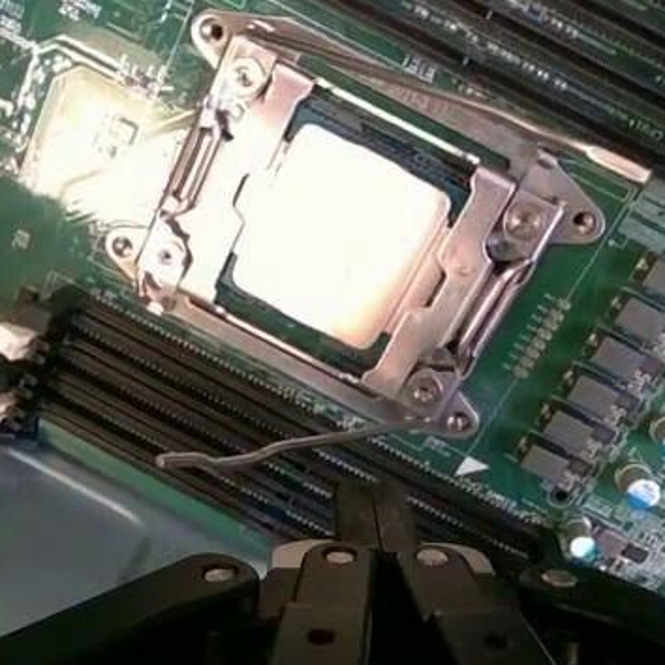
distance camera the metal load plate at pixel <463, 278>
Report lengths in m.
0.17
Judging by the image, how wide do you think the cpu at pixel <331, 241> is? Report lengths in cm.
4
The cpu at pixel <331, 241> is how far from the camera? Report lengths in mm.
168
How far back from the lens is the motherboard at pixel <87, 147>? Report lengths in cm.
18
